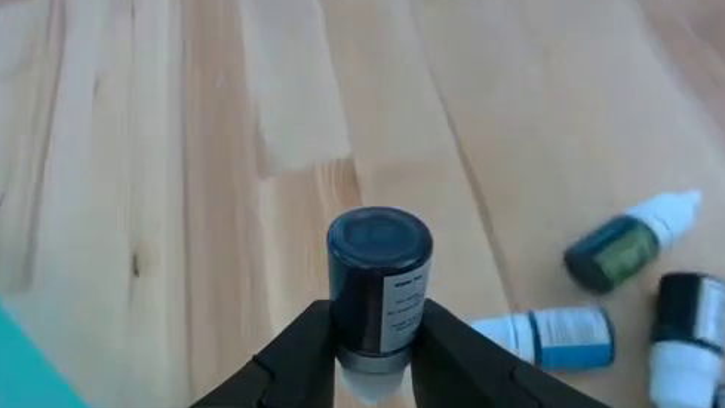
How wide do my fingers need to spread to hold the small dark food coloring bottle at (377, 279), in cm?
My estimate is 1.7cm.
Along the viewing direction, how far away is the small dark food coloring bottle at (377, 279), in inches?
Looks like 3.2in.
